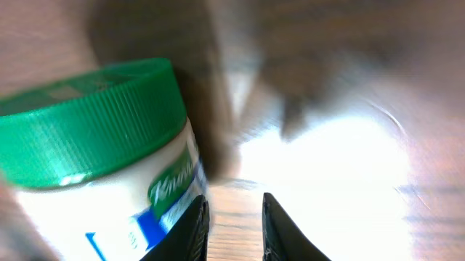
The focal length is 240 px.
tool tip to the jar, distance please
I need it in cm. Return JSON. -> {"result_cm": 5.2}
How far would the fingers have to move in a straight line to touch the green ribbed lid (cm)? Return JSON. -> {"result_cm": 6.2}
